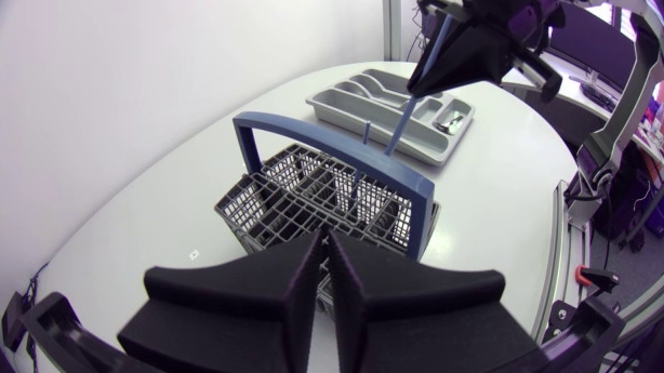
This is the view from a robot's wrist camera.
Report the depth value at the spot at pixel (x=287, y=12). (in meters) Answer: Roughly 0.687m.
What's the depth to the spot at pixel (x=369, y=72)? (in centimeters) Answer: Around 70.3cm.
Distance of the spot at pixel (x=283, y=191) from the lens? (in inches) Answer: 11.0in, roughly.
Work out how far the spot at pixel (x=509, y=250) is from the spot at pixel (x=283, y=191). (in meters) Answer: They're about 0.354m apart.
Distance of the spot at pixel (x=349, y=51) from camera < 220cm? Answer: yes
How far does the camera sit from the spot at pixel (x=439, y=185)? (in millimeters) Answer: I'd say 418mm.
